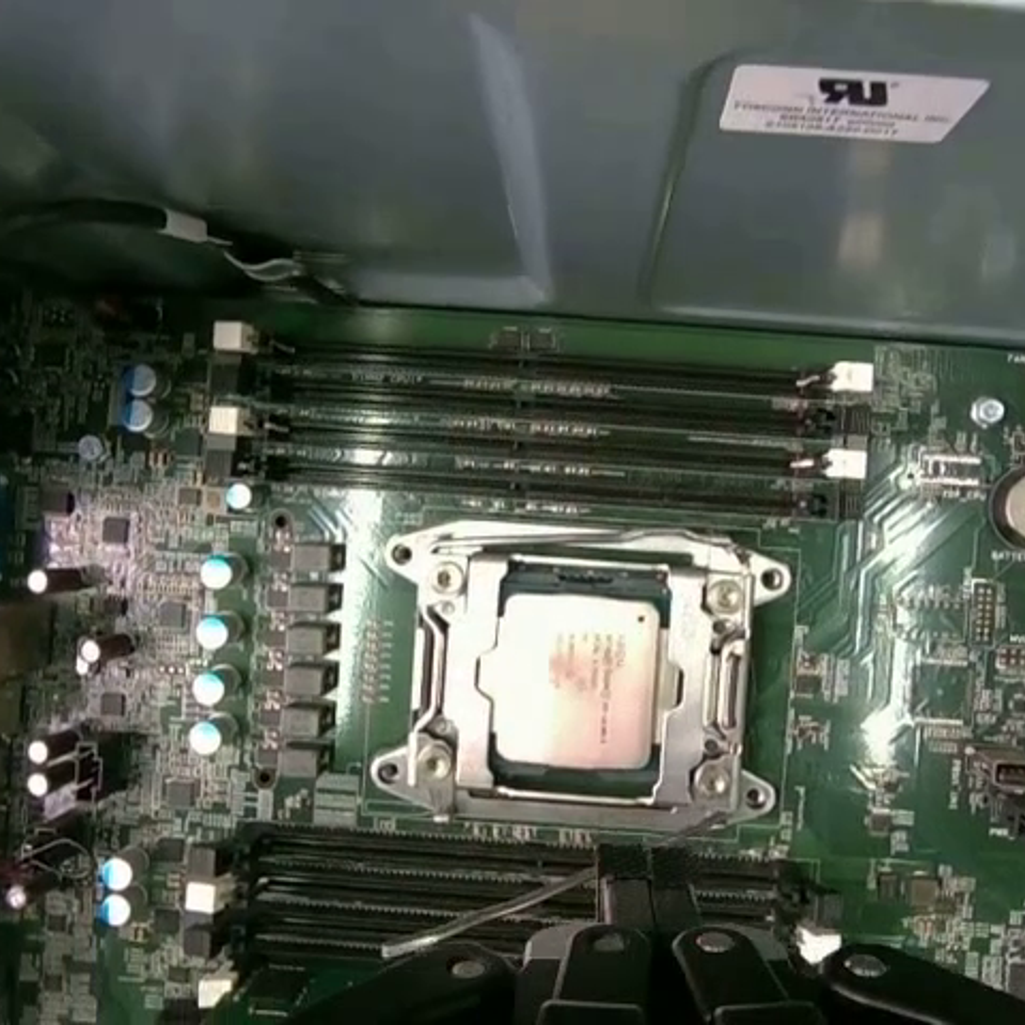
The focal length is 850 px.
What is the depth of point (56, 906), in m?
0.22
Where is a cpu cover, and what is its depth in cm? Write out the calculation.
Location: (722, 684)
Edge pixels: (415, 666), (746, 689)
Size in the image = √((746 − 415)² + (689 − 666)²) = 332 px
Actual size ≈ 8.3 cm
Depth = focal length × actual size / size in the image = 850 × 8.3 / 332 = 21.3 cm
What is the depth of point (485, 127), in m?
0.12
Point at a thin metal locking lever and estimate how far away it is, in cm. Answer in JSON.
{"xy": [487, 912], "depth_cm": 21.0}
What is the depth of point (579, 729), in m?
0.21
